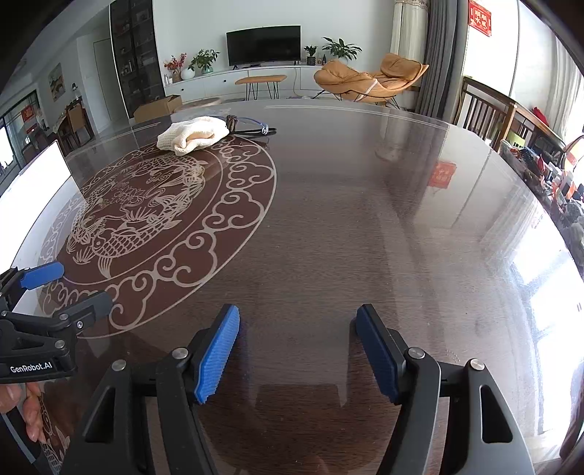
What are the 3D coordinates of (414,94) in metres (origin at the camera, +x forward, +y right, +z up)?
(1.832, 1.365, 1.786)

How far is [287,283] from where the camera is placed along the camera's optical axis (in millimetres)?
139

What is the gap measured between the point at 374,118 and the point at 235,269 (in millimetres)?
370

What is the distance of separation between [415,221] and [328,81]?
1761 mm

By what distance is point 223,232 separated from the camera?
167 mm

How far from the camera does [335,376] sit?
104mm

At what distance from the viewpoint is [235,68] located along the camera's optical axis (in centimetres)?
204.6

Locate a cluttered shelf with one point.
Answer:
(548, 172)

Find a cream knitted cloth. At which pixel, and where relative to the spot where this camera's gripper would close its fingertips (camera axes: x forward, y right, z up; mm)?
(193, 135), offset (99, -124, 176)

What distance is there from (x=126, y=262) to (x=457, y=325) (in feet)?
0.83

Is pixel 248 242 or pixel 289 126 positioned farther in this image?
pixel 289 126

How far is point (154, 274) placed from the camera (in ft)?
0.47

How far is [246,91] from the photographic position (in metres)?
2.11

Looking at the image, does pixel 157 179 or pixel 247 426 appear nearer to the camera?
pixel 247 426

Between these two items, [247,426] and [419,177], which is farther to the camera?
[419,177]

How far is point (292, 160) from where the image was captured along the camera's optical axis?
23.3 cm

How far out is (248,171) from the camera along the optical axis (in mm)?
220

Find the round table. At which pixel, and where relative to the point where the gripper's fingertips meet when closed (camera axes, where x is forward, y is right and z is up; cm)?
[365,219], offset (4.5, 5.6, 6.1)

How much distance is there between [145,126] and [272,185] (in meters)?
0.47

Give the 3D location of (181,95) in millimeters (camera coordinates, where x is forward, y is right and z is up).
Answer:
(2166, -1507, 2050)
